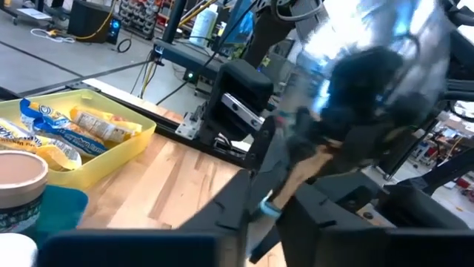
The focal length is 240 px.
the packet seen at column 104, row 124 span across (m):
0.048
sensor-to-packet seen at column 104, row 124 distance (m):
0.424
